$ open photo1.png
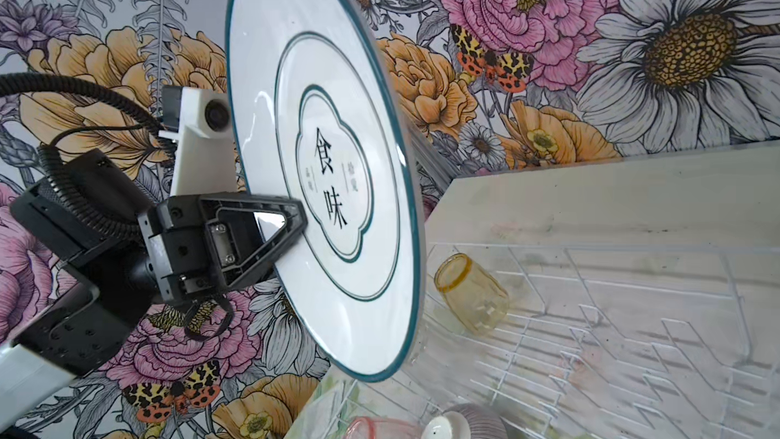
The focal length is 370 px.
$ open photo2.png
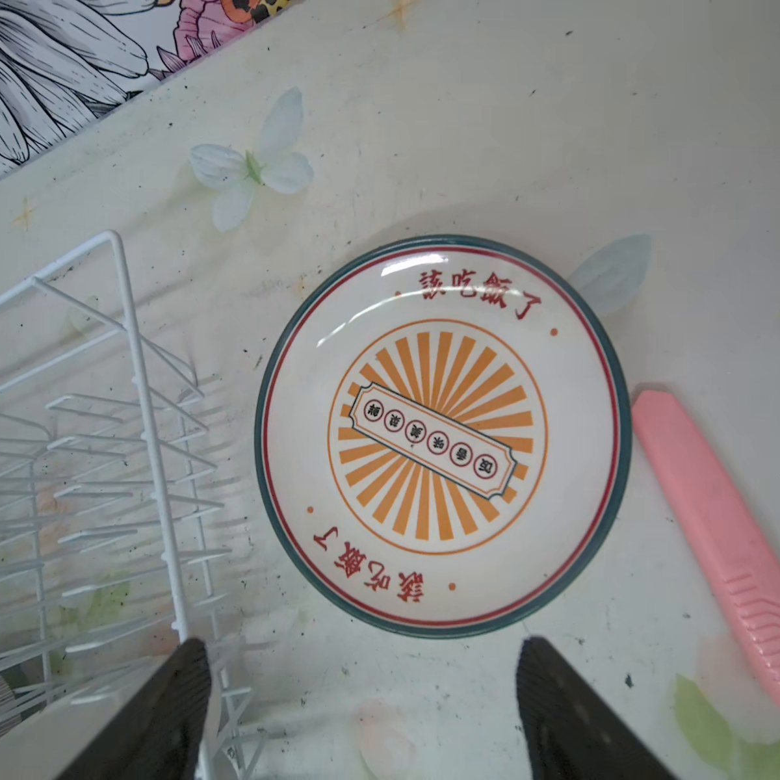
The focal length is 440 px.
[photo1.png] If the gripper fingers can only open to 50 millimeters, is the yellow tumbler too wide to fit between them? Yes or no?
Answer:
yes
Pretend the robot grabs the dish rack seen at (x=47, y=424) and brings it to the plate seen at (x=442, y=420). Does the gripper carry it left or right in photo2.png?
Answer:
right
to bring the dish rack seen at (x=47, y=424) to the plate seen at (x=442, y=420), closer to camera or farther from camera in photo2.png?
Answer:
closer
